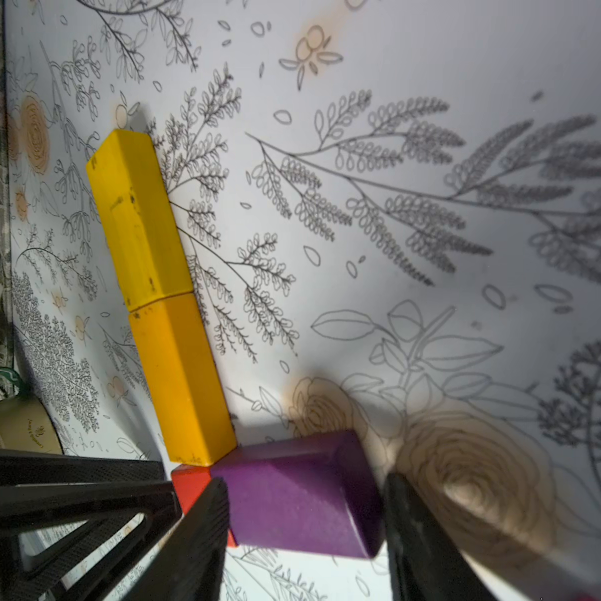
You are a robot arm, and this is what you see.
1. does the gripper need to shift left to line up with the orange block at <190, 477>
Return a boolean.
True
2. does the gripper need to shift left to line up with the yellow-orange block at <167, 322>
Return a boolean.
True
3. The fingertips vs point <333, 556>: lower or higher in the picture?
Higher.
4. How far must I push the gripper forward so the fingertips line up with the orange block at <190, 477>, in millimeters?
26 millimeters.
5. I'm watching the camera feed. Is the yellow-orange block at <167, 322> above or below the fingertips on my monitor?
Above.
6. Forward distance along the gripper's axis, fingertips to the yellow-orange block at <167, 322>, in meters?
0.045 meters.
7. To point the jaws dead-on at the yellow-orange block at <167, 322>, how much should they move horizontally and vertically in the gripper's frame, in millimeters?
Left by 51 millimeters; up by 27 millimeters.
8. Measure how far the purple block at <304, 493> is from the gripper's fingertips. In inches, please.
0.1 inches.
